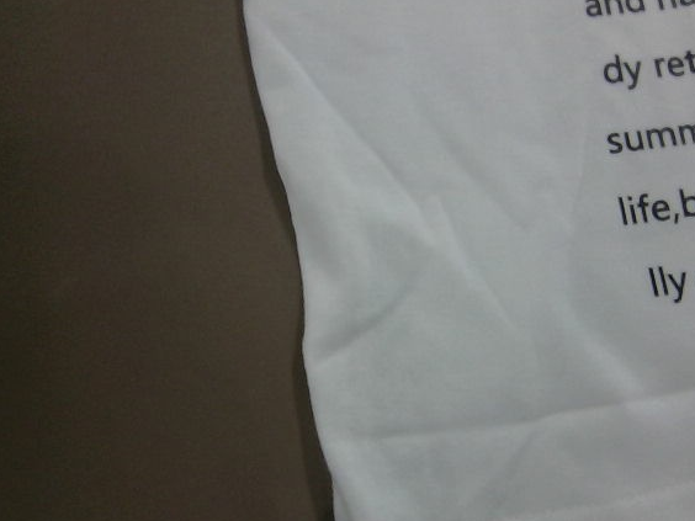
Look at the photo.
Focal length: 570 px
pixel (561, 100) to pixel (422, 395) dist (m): 0.100
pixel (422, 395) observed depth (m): 0.161
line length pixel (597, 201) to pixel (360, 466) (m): 0.105
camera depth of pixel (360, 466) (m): 0.157
